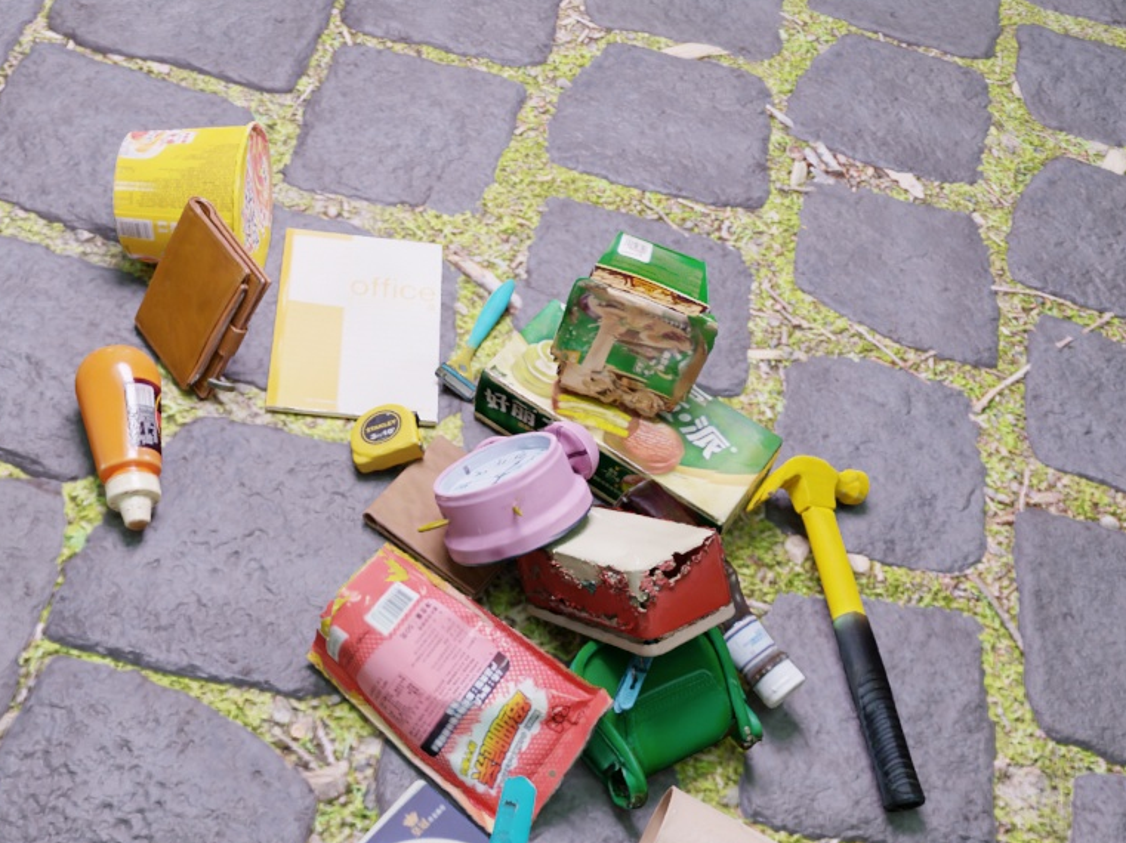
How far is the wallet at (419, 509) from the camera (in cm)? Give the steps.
Opposite edges: (386, 486), (498, 573)
True span ≈ 11.4 cm
Span in pixels = √((498 − 386)² + (573 − 486)²) = 142 px
Focal length ≈ 1360 px
Depth = focal length × true span / span in pixels = 1360 × 11.4 / 142 = 109.2 cm
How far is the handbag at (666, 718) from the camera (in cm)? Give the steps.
Opposite edges: (582, 753), (743, 684)
True span ≈ 12.8 cm
Span in pixels = √((743 − 582)² + (753 − 684)²) = 175 px
Depth = focal length × true span / span in pixels = 1360 × 12.8 / 175 = 99.5 cm
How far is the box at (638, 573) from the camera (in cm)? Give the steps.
Opposite edges: (517, 562), (733, 607)
True span ≈ 16.2 cm
Span in pixels = √((733 − 517)² + (607 − 562)²) = 221 px
Depth = focal length × true span / span in pixels = 1360 × 16.2 / 221 = 99.7 cm
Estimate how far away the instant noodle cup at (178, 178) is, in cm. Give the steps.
Opposite edges: (112, 193), (272, 193)
True span ≈ 13.7 cm
Span in pixels = 272 − 112 = 160 px
Depth = focal length × true span / span in pixels = 1360 × 13.7 / 160 = 116.5 cm
